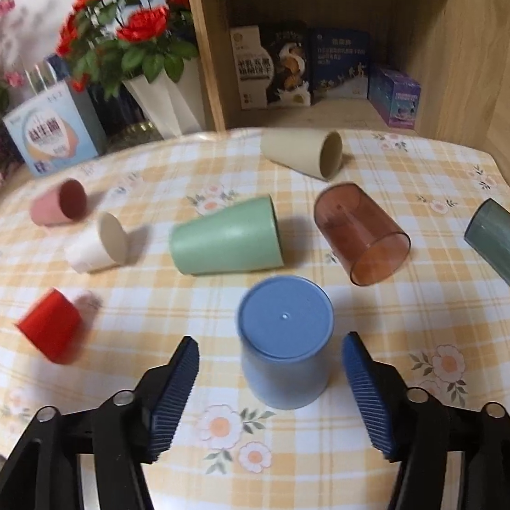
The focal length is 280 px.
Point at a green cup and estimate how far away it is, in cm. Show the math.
Pixel: (238, 238)
Endpoints: (219, 211), (229, 272)
Span in the image = sqrt((229 - 219)**2 + (272 - 211)**2) = 62 px
Actual span ~ 5.9 cm
Depth = focal length * actual span / span in the image = 280 * 5.9 / 62 = 26.6 cm
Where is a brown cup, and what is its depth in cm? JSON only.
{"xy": [62, 204], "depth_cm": 35.0}
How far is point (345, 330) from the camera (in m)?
0.25
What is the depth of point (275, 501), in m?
0.17
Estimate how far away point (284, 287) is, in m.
0.16
